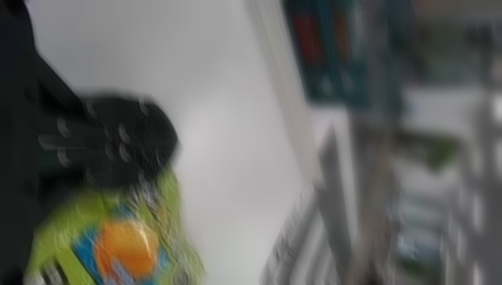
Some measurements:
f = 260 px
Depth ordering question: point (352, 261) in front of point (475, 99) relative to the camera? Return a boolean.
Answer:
true
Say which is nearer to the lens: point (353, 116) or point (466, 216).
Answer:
point (353, 116)
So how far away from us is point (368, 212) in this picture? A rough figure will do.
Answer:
~6.3m
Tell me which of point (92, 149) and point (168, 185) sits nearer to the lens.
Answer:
point (92, 149)
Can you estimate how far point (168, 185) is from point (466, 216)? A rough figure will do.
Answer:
~10.9m
